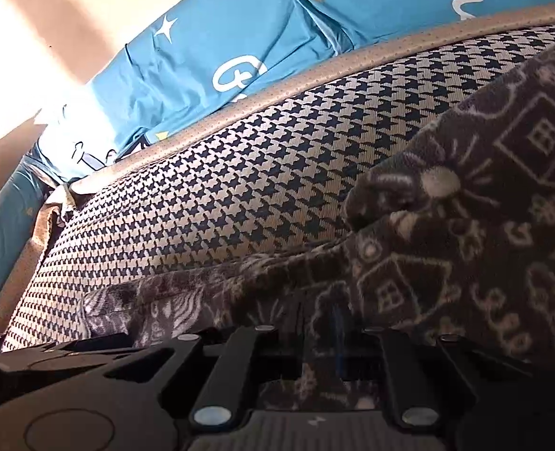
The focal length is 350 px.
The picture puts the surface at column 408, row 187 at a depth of 14.1cm.
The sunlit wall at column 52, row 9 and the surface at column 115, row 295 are 91.3cm apart.
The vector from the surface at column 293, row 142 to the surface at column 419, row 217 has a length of 21.3cm.
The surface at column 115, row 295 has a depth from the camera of 28.1cm.
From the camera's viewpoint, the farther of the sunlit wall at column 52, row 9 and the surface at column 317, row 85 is the sunlit wall at column 52, row 9.
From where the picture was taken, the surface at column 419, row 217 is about 13.2cm away.
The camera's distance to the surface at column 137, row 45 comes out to 45.8cm.
